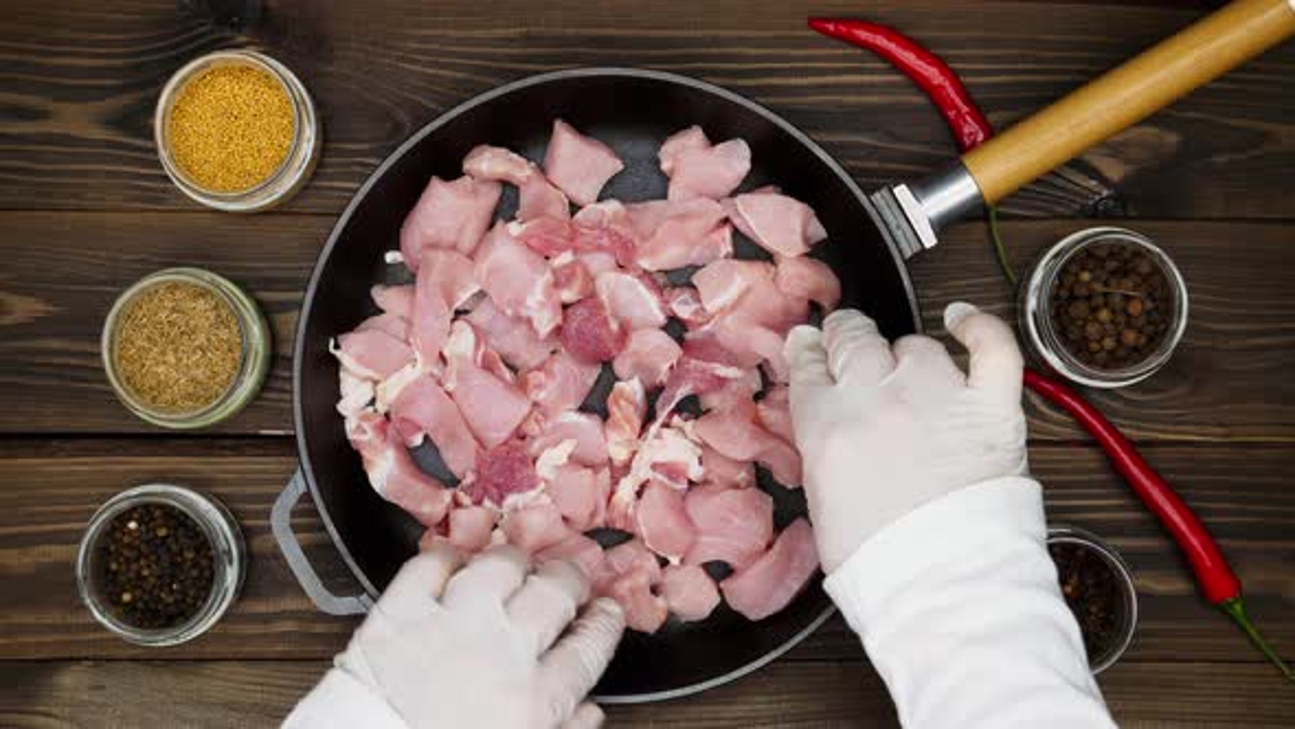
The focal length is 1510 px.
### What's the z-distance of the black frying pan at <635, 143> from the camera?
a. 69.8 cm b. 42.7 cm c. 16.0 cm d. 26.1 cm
a.

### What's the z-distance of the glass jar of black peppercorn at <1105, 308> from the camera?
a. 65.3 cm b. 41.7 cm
a.

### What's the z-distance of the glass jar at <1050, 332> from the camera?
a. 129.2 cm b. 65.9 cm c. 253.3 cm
b.

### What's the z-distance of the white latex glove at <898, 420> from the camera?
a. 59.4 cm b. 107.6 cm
a.

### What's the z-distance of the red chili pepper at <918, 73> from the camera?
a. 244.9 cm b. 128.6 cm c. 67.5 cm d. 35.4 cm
c.

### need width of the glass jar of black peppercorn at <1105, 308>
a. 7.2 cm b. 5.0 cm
a.

